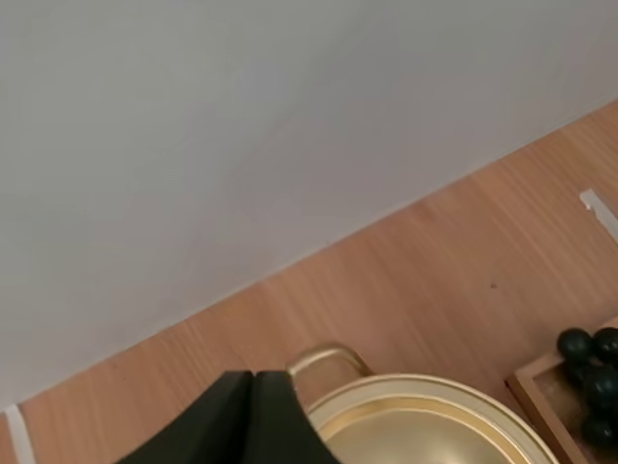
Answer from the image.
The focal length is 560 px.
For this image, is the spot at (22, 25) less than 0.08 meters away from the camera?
No

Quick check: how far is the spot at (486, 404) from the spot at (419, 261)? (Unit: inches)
5 inches

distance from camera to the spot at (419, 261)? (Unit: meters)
0.41 meters

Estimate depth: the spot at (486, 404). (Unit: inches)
11 inches

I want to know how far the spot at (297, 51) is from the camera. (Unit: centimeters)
26 centimeters

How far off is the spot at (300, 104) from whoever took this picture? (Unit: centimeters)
29 centimeters

